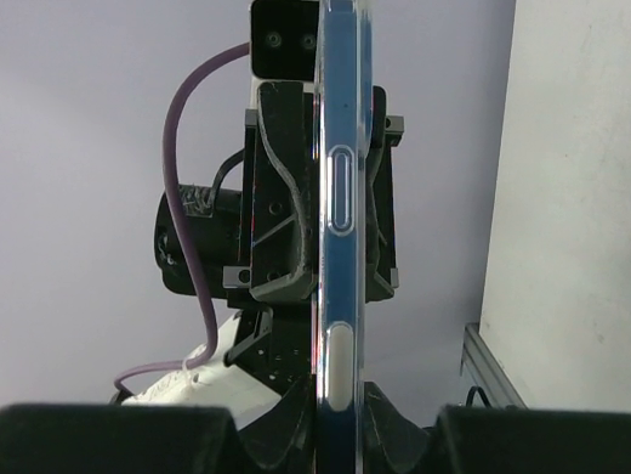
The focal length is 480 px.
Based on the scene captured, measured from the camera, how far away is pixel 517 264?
0.568 meters

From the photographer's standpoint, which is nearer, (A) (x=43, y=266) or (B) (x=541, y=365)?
(B) (x=541, y=365)

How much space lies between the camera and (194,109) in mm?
610

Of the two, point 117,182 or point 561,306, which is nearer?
point 561,306

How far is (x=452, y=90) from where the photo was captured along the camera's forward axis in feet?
1.997

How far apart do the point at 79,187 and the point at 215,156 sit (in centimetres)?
19.3

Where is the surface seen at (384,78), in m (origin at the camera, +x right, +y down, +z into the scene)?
(0.088, -0.203, 0.601)

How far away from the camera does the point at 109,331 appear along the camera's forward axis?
0.717m

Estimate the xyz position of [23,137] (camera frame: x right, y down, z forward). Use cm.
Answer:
(-38.3, -13.0, 63.6)

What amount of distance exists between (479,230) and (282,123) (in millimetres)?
557

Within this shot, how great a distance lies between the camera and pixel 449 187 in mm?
653

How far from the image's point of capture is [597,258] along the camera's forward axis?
15.41 inches

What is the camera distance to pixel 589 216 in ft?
1.328

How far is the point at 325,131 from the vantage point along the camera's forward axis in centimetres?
10.5

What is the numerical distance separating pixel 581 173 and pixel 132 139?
0.530 meters

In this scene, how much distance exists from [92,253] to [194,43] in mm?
322

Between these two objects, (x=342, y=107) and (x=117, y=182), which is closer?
(x=342, y=107)
